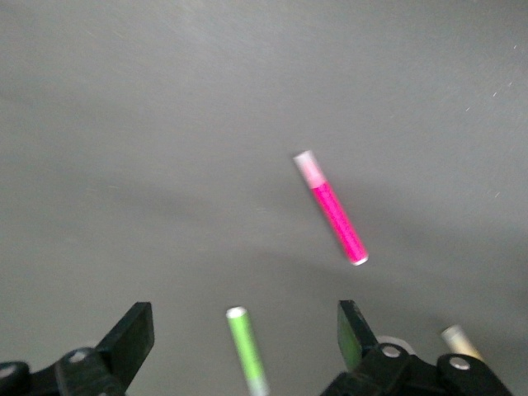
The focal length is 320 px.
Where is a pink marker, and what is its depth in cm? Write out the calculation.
Position in the image: (319, 186)
Endpoints: (301, 153), (361, 262)
Size in the image = √((361 - 301)² + (262 - 153)²) = 124 px
Physical size ≈ 13.2 cm
Depth = focal length × physical size / size in the image = 320 × 13.2 / 124 = 34.1 cm
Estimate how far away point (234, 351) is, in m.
0.396
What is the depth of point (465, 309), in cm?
35.0
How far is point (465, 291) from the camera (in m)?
0.344
